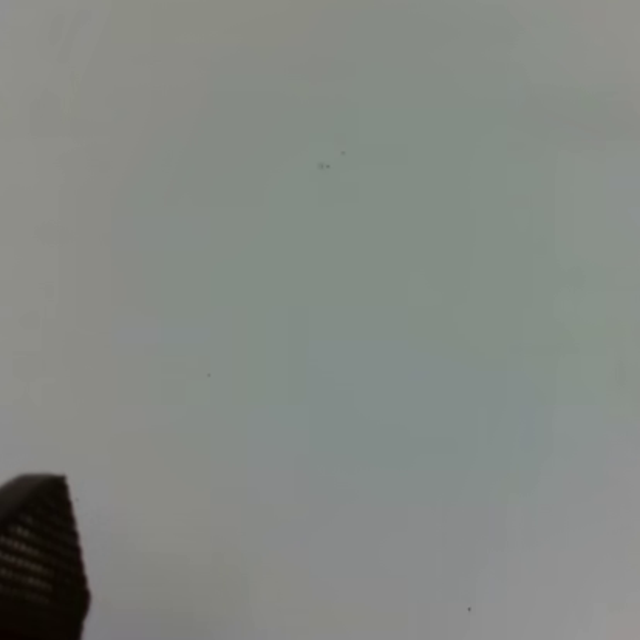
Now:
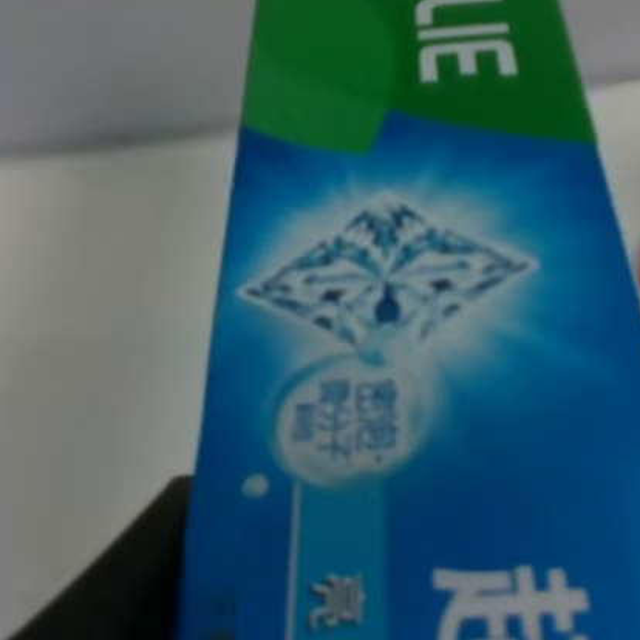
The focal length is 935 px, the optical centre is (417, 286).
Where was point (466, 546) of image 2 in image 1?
out of view
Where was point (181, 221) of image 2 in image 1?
[420, 10]
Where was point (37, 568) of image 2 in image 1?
[333, 161]
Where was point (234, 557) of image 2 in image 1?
out of view
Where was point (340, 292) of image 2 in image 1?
out of view
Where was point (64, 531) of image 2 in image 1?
[349, 146]
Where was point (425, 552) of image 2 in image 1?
out of view
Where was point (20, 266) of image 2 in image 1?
[314, 24]
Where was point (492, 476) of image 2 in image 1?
out of view
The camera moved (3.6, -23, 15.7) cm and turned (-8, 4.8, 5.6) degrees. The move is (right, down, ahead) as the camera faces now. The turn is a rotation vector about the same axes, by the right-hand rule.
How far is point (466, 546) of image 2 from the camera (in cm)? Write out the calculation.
In image 1: out of view, so can't triangulate
Estimated depth ~ 8.8 cm
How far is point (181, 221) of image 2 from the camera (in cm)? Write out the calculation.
In image 1: (420, 10)
Lens distortion: small
Without the rotation = (420, 10) rotated by (8, -4.8, -5.6) degrees = (304, -136)
Shift in y = -136 - 221 = -357 px
Pixels from centre = -136 - 286 = -422 px
Depth = (focal length * move down - pixels from centre * move ahead) / shift = (935 * (-23) - (-422) * 15.7) / (-357) = (-21505 - (-6625.4)) / (-357) = -14879.6 / (-357) = 41.7 cm
